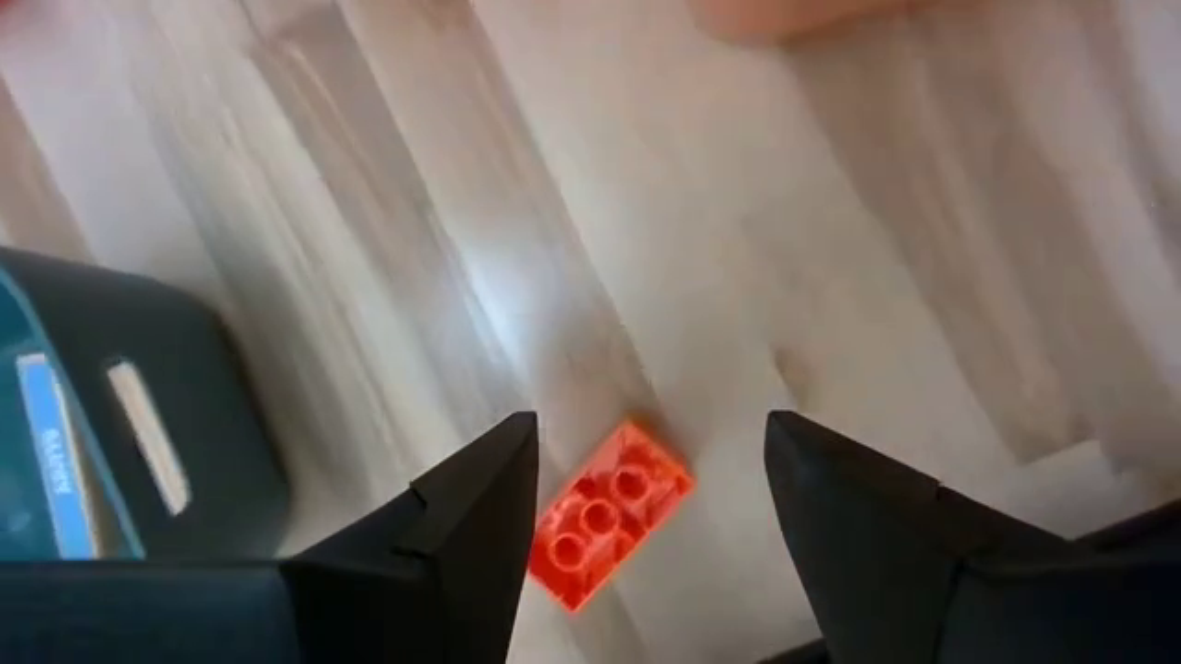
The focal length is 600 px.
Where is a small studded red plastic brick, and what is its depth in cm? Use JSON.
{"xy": [606, 513], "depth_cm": 20.2}
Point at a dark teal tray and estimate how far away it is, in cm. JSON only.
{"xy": [111, 434], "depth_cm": 16.5}
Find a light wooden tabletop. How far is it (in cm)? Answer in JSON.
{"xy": [886, 277], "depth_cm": 21.0}
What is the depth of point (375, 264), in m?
0.225
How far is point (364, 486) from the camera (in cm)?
23.2
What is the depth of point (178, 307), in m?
0.213
